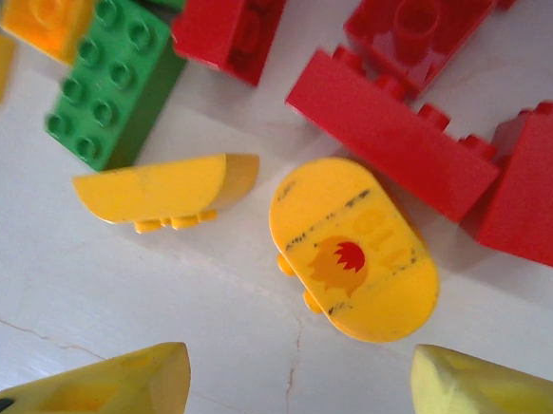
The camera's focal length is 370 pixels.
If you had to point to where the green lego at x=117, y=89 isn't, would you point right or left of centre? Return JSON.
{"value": "right"}

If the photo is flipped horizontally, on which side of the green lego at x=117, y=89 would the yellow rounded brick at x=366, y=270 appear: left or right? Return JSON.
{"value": "left"}

